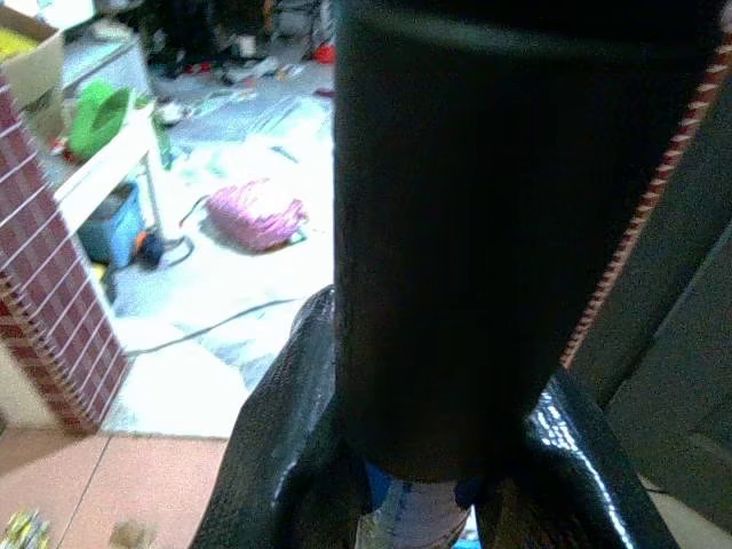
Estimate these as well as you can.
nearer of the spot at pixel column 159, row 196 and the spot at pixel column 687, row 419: The spot at pixel column 687, row 419
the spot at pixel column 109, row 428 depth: 922 millimetres
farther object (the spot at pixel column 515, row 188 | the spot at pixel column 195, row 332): The spot at pixel column 195, row 332
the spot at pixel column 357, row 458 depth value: 62 millimetres
